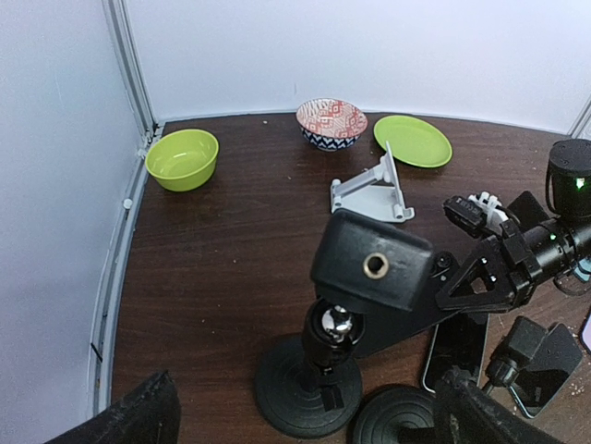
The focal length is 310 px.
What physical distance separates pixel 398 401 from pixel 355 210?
257mm

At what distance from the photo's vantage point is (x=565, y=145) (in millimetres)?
211

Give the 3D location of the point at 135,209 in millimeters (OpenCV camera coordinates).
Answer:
(-260, -34, 432)

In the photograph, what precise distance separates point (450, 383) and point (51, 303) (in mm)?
389

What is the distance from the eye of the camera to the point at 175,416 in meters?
0.088

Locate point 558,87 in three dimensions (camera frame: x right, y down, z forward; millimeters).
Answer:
(683, -385, 577)

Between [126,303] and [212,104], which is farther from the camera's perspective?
[212,104]

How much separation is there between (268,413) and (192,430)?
85mm

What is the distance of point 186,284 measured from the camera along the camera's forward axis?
0.362 meters

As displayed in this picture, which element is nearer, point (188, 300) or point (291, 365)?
point (291, 365)

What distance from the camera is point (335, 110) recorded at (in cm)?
52.9

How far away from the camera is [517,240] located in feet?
0.775

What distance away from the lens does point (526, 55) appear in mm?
514

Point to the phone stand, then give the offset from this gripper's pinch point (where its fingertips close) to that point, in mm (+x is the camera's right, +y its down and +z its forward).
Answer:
(372,268), offset (20, -42, -1)

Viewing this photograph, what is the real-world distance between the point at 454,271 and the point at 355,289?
0.233 meters

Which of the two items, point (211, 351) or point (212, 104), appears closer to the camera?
point (211, 351)

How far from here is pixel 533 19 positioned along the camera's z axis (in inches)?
17.34

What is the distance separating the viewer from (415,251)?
0.299 feet
